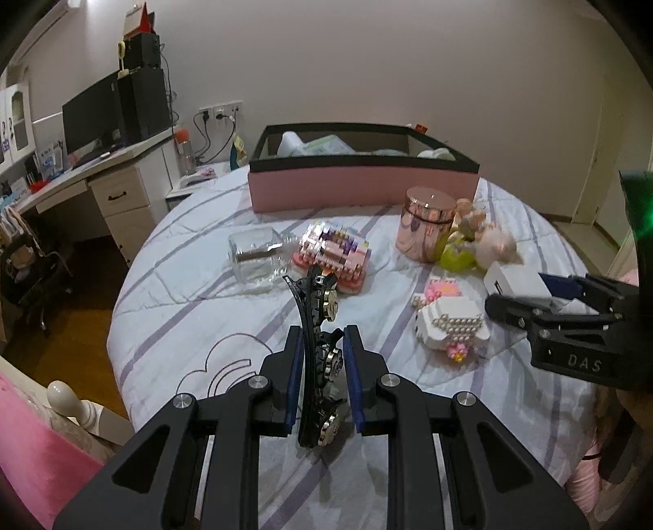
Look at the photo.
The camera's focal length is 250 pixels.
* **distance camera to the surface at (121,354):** 4.9 inches
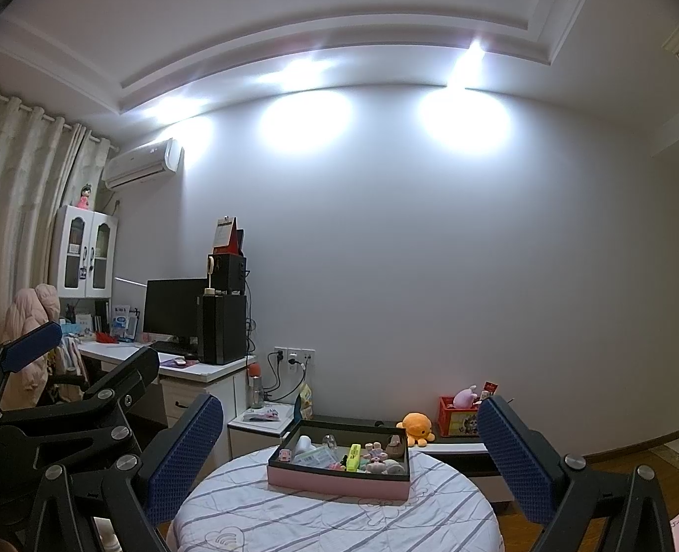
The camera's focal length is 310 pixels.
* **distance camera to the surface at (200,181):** 78.3 inches
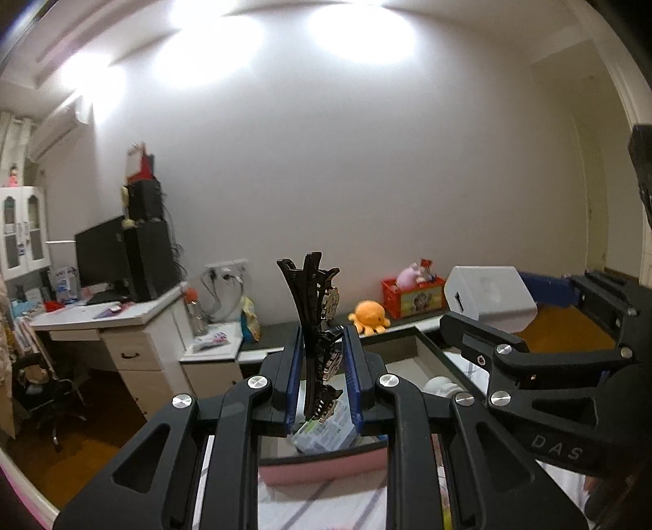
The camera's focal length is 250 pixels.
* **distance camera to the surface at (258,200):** 50.2 inches
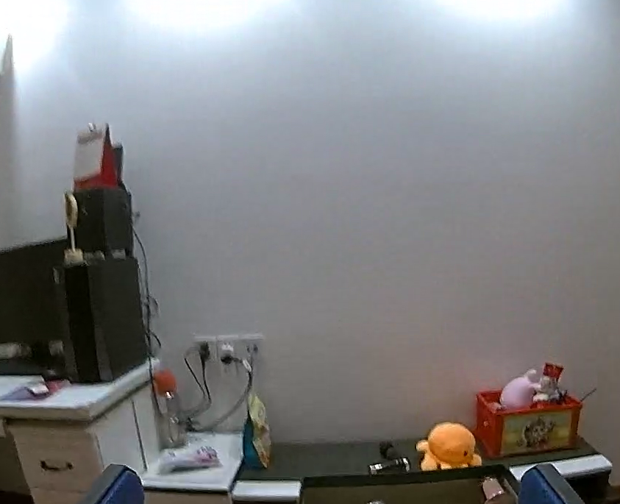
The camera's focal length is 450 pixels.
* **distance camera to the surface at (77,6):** 63.2 inches
